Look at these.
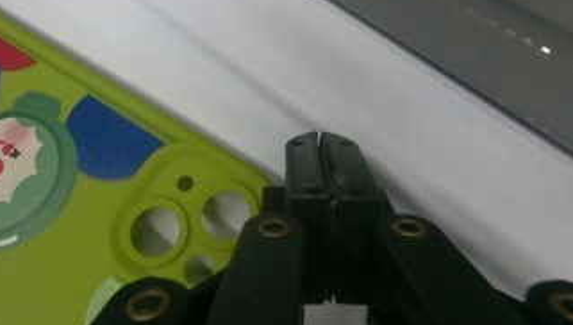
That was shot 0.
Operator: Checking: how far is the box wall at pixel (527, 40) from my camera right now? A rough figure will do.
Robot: Approx. 126mm.
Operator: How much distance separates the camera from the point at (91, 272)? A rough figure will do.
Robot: Approx. 97mm.
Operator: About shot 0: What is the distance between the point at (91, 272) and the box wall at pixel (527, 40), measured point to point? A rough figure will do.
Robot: Approx. 147mm.
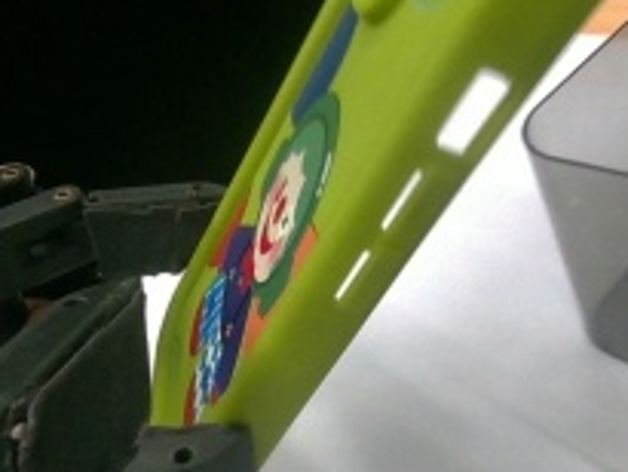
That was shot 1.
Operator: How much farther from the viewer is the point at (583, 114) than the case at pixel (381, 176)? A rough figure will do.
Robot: Approx. 141mm.
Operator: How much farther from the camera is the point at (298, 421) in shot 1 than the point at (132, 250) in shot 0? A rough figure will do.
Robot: 201mm.
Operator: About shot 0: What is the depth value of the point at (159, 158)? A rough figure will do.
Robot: Approx. 104mm.
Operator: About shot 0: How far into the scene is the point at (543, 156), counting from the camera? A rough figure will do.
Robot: Approx. 114mm.
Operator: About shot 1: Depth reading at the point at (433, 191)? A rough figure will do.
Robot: Approx. 86mm.
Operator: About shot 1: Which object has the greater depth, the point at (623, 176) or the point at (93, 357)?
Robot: The point at (623, 176).
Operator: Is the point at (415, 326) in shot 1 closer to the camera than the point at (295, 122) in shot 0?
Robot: Nope.
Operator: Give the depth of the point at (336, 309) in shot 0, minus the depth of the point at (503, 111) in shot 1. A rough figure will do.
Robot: 22mm.
